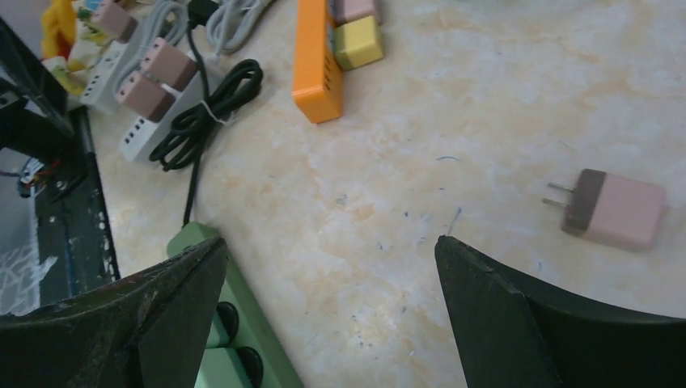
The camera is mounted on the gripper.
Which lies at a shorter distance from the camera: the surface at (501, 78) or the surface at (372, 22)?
the surface at (501, 78)
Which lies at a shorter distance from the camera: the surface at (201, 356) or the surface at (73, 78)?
the surface at (201, 356)
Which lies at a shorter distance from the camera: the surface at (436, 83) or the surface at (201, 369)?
the surface at (201, 369)
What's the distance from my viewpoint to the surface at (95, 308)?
Looks like 7.3 cm.
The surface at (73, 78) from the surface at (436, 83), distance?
56.9 cm or so.
